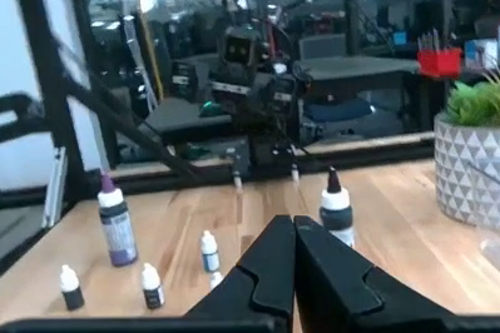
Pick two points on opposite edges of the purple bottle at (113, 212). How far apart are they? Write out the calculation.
Actual size ≈ 11.7 cm
Endpoints: (104, 174), (126, 264)
Apparent size = √((126 - 104)² + (264 - 174)²) = 93 px
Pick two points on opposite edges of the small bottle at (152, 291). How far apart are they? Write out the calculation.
Actual size ≈ 4.8 cm
Endpoints: (147, 263), (156, 308)
Apparent size = √((156 - 147)² + (308 - 263)²) = 46 px
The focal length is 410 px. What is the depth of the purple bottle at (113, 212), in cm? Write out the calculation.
Depth = focal length · actual size / apparent size = 410 · 11.7 / 93 = 51.6 cm
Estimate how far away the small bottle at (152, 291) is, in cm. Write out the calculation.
Depth = focal length · actual size / apparent size = 410 · 4.8 / 46 = 42.8 cm
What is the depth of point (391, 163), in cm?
77.7
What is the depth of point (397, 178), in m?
0.690
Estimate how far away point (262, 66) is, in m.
0.592
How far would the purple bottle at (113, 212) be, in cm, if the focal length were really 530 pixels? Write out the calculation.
Depth = focal length · actual size / apparent size = 530 · 11.7 / 93 = 66.7 cm
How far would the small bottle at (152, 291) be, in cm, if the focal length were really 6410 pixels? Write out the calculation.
Depth = focal length · actual size / apparent size = 6410 · 4.8 / 46 = 668.9 cm
